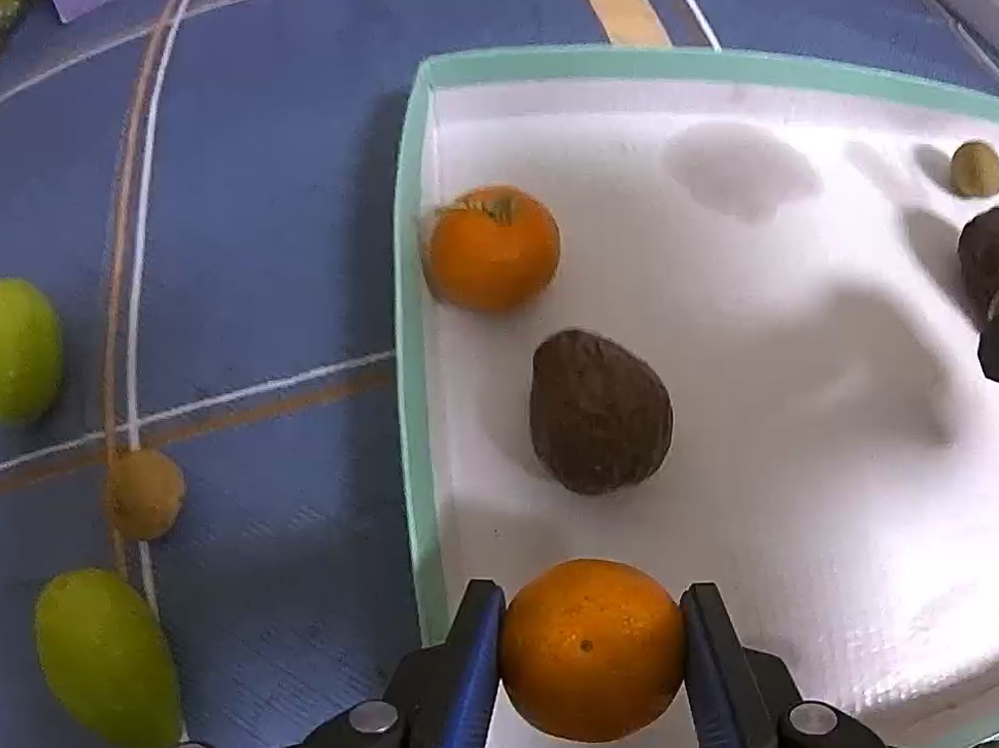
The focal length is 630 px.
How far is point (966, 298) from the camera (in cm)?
20.4
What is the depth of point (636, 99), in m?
0.206
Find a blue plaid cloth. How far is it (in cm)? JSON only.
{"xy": [266, 119], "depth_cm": 19.8}
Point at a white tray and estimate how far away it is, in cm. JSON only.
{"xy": [781, 63], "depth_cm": 19.8}
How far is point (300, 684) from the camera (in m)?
0.144
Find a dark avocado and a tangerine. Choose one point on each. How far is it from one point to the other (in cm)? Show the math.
Dark avocado: at (597, 413), depth ≈ 14.4 cm
Tangerine: at (492, 248), depth ≈ 15.6 cm
Difference in the image plane ≈ 5.0 cm
Depth difference = 15.6 - 14.4 = 1.2 cm
Straight-line distance = √(difference in the image plane² + depth difference²) = √(5.0² + 1.2²) = 5.1 cm
